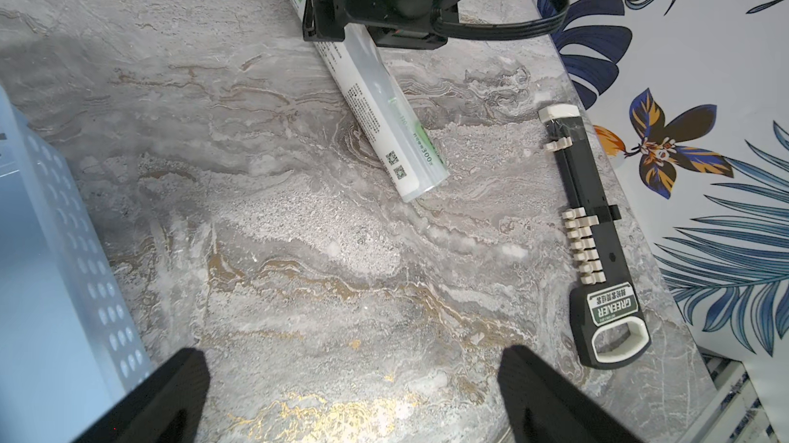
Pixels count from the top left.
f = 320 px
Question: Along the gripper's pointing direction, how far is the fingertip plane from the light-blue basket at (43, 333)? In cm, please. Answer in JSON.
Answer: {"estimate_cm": 8.0}

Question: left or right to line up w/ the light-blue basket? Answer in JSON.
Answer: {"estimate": "left"}

